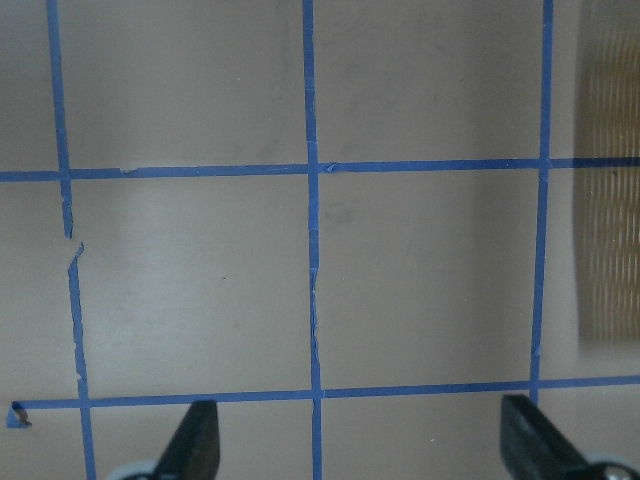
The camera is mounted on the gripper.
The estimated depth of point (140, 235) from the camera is 46.7cm.
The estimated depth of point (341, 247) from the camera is 47.8cm.
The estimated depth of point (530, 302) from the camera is 49.5cm.
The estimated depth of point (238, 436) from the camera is 50.0cm.
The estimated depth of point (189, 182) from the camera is 46.2cm.
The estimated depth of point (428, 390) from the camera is 50.3cm.
